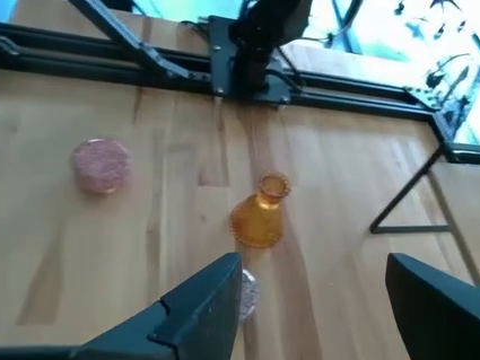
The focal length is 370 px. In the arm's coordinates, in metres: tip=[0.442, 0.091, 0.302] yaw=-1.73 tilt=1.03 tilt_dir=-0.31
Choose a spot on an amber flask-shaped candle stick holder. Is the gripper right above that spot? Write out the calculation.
Amber flask-shaped candle stick holder: pixel (258, 230)
Spot straight below the gripper: below the image
Error right in the image ~ 0.022 m
Error up in the image ~ 0.194 m
Image right, in the arm's axes = (cos(yaw), sin(yaw)) = (cos(-1.73), sin(-1.73)) = (-0.159, -0.987)
Image up, in the arm's axes = (-sin(yaw), cos(yaw)) = (0.987, -0.159)
Move = error right * image right + error up * image up = 0.022 * (-0.159, -0.987) + 0.194 * (0.987, -0.159) = (0.188, -0.053) m
New position = tip + move = (0.442, 0.091) + (0.188, -0.053) = (0.630, 0.038) m
Length of the move = sqrt(0.188**2 + (-0.053)**2) = 0.195 m
Lined up (within 0.02 m)? 0.195 >= 0.02, so no
